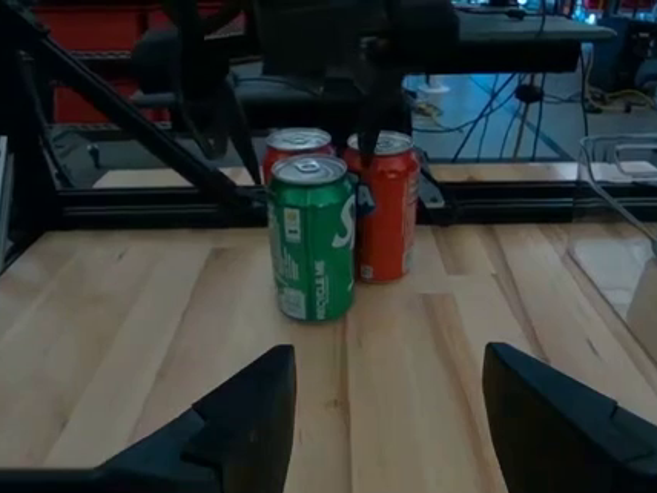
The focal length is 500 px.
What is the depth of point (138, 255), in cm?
50.5
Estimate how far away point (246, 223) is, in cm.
54.6
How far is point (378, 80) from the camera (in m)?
0.31
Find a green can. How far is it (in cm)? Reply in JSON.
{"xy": [312, 191], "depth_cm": 34.1}
